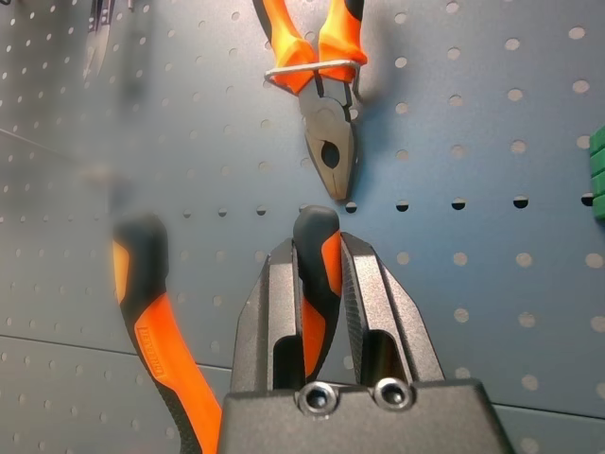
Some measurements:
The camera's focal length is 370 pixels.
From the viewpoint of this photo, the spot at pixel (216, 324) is 20.5 cm away.
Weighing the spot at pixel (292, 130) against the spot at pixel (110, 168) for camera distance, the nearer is the spot at pixel (292, 130).
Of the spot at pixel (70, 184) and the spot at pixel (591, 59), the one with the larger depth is the spot at pixel (70, 184).
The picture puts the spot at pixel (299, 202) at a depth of 19.7 cm.
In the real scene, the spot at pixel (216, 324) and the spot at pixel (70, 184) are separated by 15.3 cm, point to point.
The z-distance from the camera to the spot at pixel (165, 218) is 22.7 cm.
